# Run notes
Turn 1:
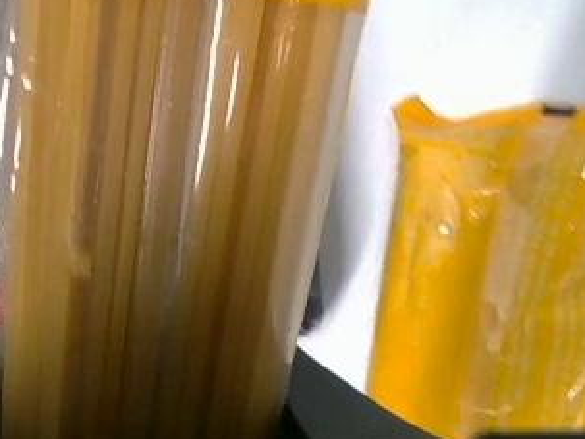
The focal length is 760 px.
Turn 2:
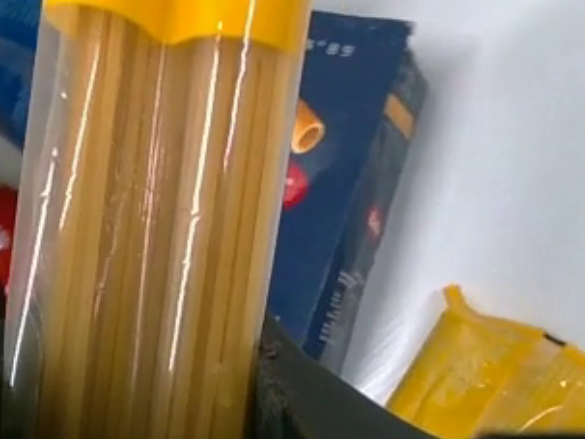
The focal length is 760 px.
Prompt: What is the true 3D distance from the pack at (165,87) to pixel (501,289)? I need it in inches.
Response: 12.9 inches

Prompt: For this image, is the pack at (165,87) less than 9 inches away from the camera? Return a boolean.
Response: true

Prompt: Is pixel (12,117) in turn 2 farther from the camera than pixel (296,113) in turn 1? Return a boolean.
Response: true

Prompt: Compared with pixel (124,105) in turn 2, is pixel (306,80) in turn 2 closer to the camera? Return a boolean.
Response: false

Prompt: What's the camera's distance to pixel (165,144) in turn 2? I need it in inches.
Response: 4.0 inches

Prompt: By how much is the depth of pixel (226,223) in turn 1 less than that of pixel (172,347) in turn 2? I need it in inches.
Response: 0.8 inches

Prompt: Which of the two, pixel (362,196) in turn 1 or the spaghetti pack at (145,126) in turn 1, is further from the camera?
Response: pixel (362,196) in turn 1

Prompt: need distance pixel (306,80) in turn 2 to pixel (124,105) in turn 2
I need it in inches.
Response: 11.8 inches

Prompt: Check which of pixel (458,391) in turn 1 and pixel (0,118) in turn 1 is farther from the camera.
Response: pixel (458,391) in turn 1

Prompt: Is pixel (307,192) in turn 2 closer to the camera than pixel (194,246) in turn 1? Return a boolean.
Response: false

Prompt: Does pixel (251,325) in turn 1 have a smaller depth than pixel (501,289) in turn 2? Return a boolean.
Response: true

